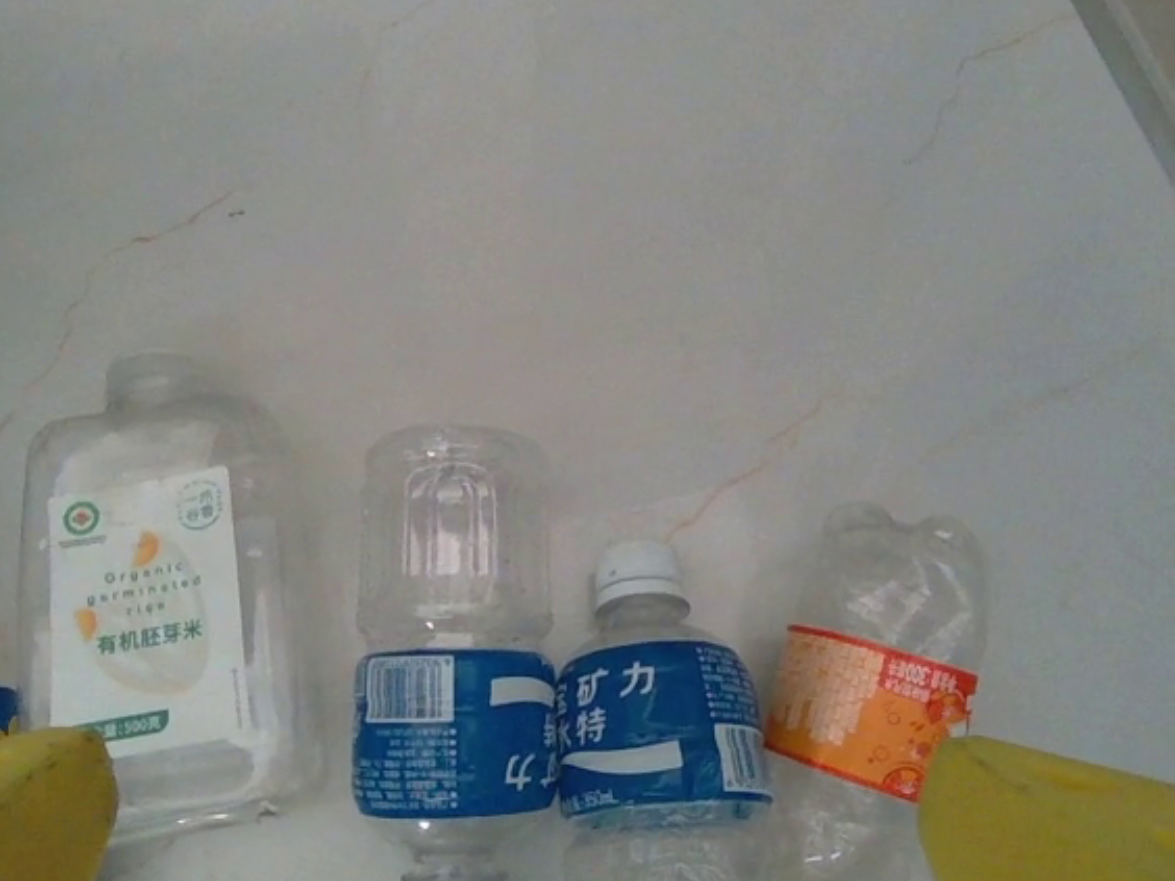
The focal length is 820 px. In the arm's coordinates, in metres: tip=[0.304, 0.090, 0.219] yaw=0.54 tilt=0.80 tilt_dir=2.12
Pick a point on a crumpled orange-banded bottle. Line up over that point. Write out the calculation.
Crumpled orange-banded bottle: at (880, 700)
Going straight down, the gripper lands at: (517, 767)
Gap right in the image ~ 0.108 m
Gap up in the image ~ 0.019 m
Image right, in the arm's axes = (cos(yaw), sin(yaw)) = (cos(0.54), sin(0.54)) = (0.858, 0.514)
Image up, in the arm's axes = (-sin(yaw), cos(yaw)) = (-0.514, 0.858)
Move = gap right * image right + gap up * image up = 0.108 * (0.858, 0.514) + 0.019 * (-0.514, 0.858) = (0.083, 0.072) m
Target = tip + move = (0.304, 0.090) + (0.083, 0.072) = (0.387, 0.162) m
Length of the move = sqrt(0.083**2 + 0.072**2) = 0.110 m
Lined up already (within 0.02 m)? 0.110 >= 0.02, so no
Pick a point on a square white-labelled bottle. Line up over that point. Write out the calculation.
Square white-labelled bottle: at (157, 609)
Going straight down, the gripper lands at: (517, 767)
Gap right in the image ~ -0.112 m
Gap up in the image ~ 0.046 m
Image right, in the arm's axes = (cos(yaw), sin(yaw)) = (cos(0.54), sin(0.54)) = (0.858, 0.514)
Image up, in the arm's axes = (-sin(yaw), cos(yaw)) = (-0.514, 0.858)
Move = gap right * image right + gap up * image up = -0.112 * (0.858, 0.514) + 0.046 * (-0.514, 0.858) = (-0.120, -0.018) m
Target = tip + move = (0.304, 0.090) + (-0.120, -0.018) = (0.184, 0.072) m
Length of the move = sqrt((-0.120)**2 + (-0.018)**2) = 0.121 m
Lined up already (within 0.02 m)? 0.121 >= 0.02, so no
